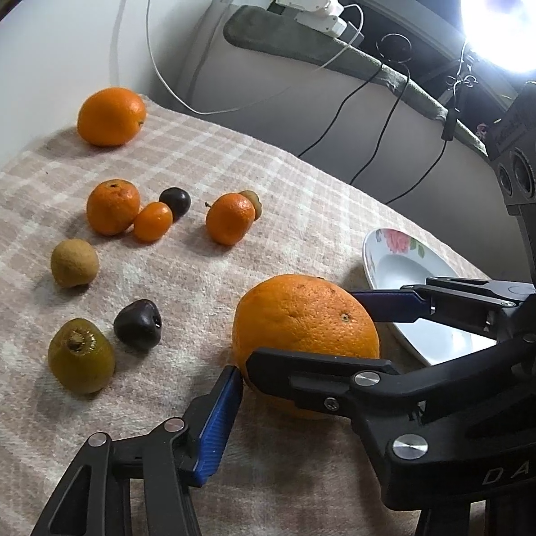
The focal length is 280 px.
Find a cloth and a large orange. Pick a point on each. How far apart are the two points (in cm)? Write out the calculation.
Cloth: at (291, 506), depth ~ 10.7 cm
Large orange: at (289, 311), depth ~ 11.1 cm
Gap across the image ~ 9.6 cm
Depth gap = 11.1 - 10.7 = 0.4 cm
Total distance = sqrt(gap across the image**2 + depth gap**2) = sqrt(9.6**2 + 0.4**2) = 9.6 cm
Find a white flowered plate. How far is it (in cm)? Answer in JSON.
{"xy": [397, 261], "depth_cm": 27.0}
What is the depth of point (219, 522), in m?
0.089
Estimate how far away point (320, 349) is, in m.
0.107
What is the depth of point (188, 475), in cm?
6.1
